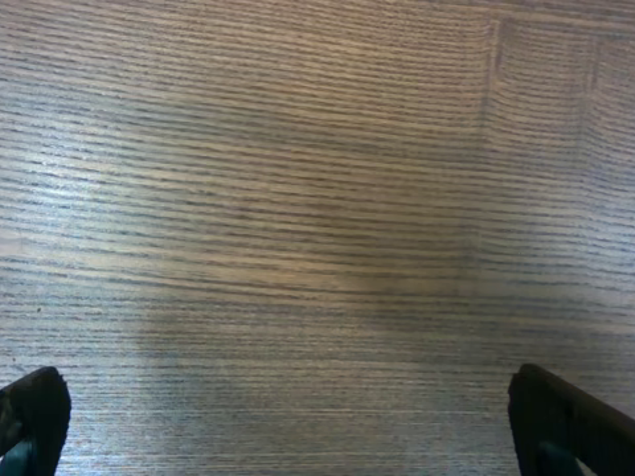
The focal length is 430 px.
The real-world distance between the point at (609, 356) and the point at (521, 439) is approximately 9.1 cm.
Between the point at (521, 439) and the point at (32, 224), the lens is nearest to the point at (521, 439).
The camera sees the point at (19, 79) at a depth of 12.0 cm.
